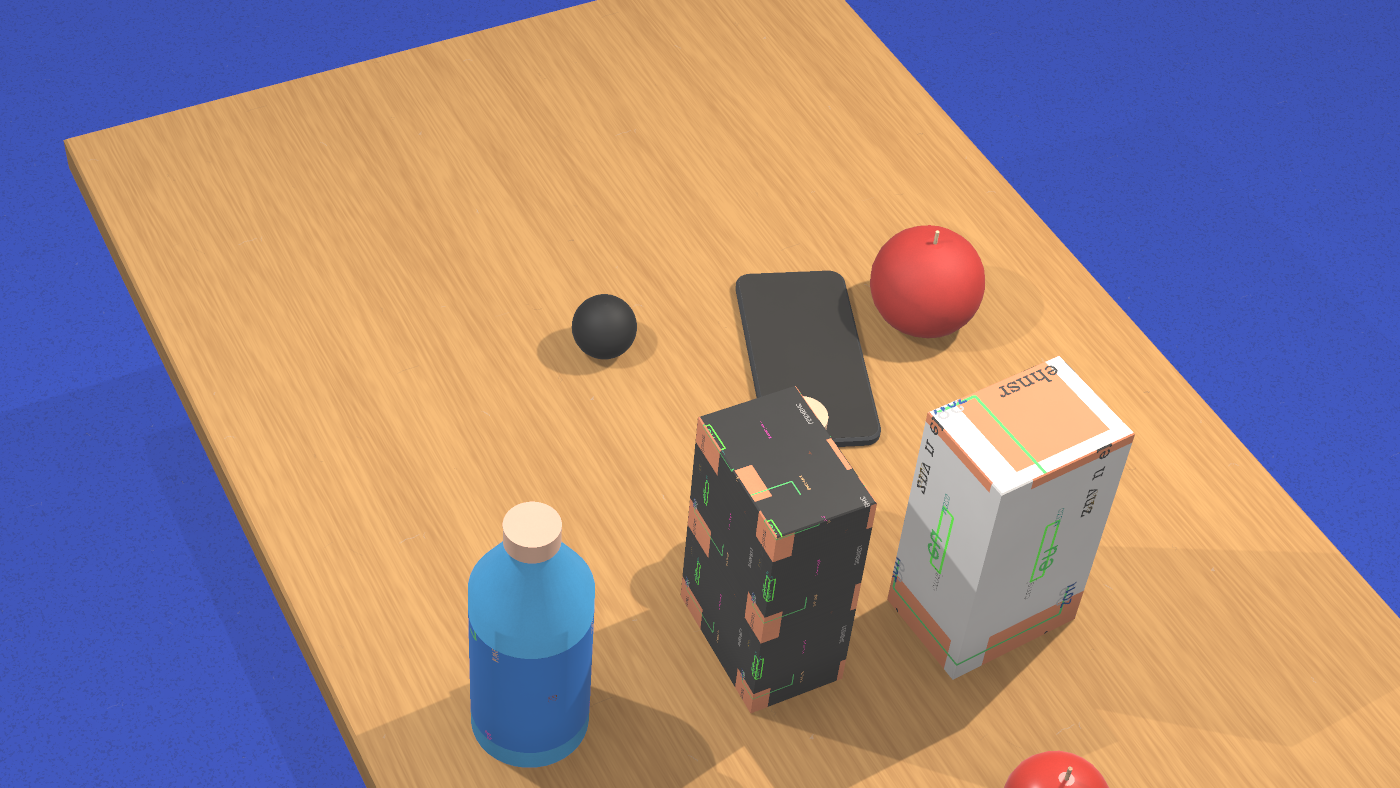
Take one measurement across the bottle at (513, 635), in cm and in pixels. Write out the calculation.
True size ≈ 6.4 cm
Edges: (469, 635), (592, 635)
Size in the image = 592 − 469 = 123 px
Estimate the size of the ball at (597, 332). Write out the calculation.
True size ≈ 4.1 cm
Edges: (581, 349), (627, 304)
Size in the image = √((627 − 581)² + (349 − 304)²) = 64 px
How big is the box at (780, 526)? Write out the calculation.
True size ≈ 19.0 cm
Edges: (763, 708), (794, 386)
Size in the image = √((794 − 763)² + (708 − 386)²) = 323 px
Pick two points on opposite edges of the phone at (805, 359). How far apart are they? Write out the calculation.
True size ≈ 7.7 cm
Edges: (752, 372), (860, 346)
Size in the image = √((860 − 752)² + (372 − 346)²) = 111 px
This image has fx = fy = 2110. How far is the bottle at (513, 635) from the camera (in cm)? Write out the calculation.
Distance = focal length × true size / size in the image = 2110 × 6.4 / 123 = 109.8 cm
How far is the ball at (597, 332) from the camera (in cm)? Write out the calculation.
Distance = focal length × true size / size in the image = 2110 × 4.1 / 64 = 135.2 cm
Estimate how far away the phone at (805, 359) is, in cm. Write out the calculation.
Distance = focal length × true size / size in the image = 2110 × 7.7 / 111 = 146.4 cm
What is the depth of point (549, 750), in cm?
116.5
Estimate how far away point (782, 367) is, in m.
1.39
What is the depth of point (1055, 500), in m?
1.15
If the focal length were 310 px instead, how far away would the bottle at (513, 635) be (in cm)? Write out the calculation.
Distance = focal length × true size / size in the image = 310 × 6.4 / 123 = 16.1 cm
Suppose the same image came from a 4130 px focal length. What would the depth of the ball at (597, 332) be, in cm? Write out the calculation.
Distance = focal length × true size / size in the image = 4130 × 4.1 / 64 = 264.6 cm
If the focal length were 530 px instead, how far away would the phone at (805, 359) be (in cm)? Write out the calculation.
Distance = focal length × true size / size in the image = 530 × 7.7 / 111 = 36.8 cm
